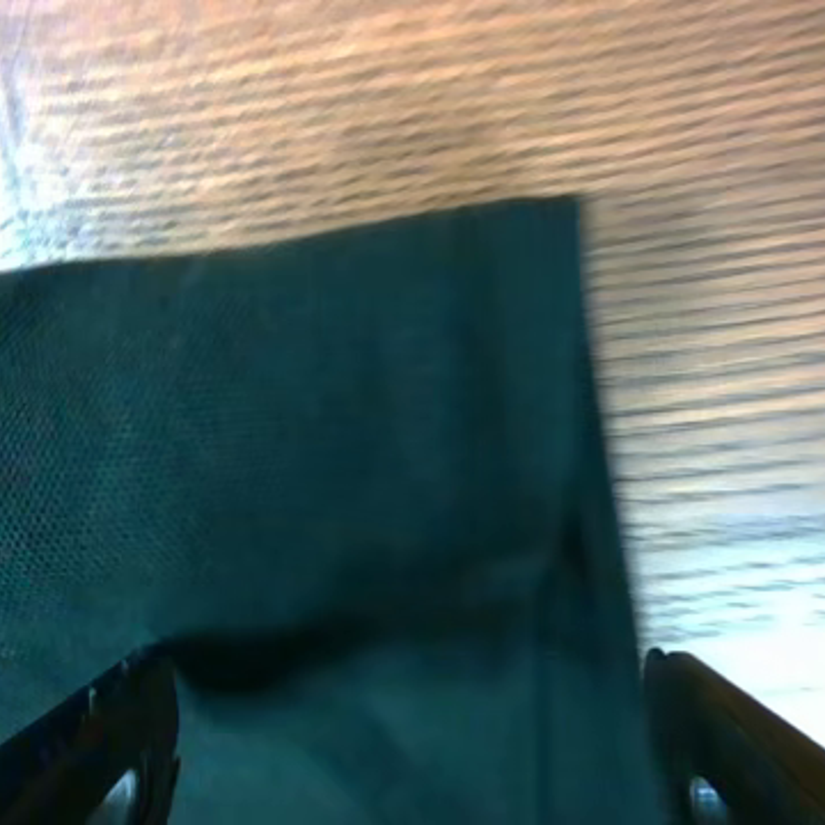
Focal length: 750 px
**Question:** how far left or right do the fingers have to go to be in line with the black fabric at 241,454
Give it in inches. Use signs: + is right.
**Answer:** -1

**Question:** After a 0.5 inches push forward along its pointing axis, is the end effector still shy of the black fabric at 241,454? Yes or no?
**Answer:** yes

